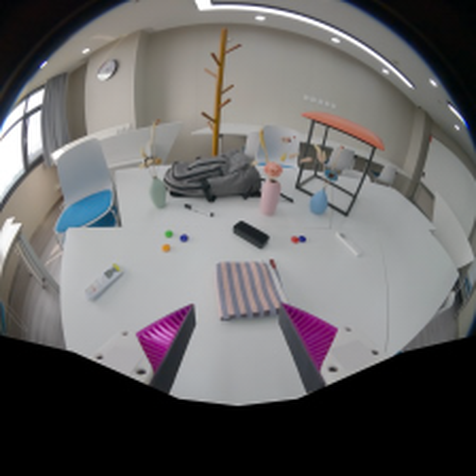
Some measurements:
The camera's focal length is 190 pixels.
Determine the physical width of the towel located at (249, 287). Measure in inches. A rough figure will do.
7in
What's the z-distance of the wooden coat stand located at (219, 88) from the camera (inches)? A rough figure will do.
37in
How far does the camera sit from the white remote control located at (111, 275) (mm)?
477mm
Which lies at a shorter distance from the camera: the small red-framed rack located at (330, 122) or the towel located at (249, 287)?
the towel
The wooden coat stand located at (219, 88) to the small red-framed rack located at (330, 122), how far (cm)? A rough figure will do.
78cm
